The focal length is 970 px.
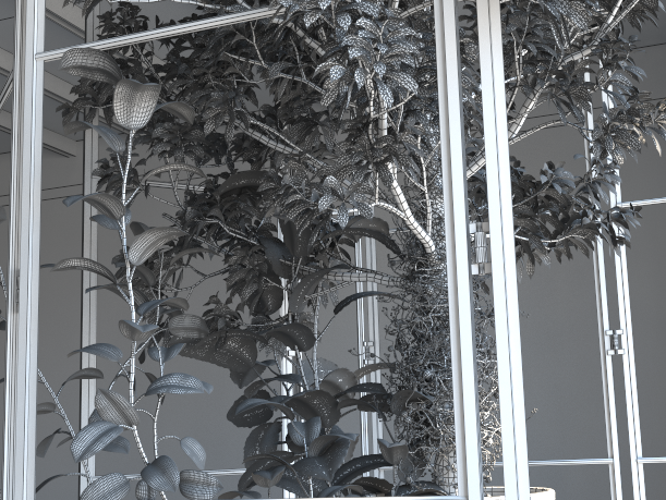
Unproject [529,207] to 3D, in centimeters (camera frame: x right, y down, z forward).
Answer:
(68, -15, 334)

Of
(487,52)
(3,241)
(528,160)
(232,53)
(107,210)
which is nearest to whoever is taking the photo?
(487,52)

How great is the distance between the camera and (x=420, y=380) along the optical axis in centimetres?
278

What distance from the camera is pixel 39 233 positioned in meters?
2.41

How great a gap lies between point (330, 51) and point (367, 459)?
53.7 inches

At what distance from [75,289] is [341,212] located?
7.71 metres

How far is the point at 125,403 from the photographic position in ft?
6.91

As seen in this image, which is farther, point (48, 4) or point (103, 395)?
point (48, 4)

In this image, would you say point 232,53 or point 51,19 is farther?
point 51,19

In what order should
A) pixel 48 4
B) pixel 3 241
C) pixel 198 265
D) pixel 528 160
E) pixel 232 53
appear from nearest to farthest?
pixel 232 53 → pixel 48 4 → pixel 528 160 → pixel 198 265 → pixel 3 241

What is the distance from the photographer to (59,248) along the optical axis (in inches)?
382

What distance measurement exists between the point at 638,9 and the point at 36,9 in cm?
170

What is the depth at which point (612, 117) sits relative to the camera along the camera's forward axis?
2.49 metres

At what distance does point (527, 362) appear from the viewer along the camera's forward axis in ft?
25.3

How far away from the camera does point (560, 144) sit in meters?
7.91

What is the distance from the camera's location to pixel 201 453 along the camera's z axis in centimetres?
230

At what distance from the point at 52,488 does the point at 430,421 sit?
7351mm

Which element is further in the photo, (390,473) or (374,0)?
(390,473)

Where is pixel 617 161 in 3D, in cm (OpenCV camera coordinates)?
(74, -23, 249)

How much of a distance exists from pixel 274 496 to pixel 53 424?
2434 mm

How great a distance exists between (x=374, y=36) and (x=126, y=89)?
546mm

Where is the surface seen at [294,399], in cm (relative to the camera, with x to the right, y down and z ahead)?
(-12, 46, 295)

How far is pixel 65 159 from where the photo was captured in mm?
9862
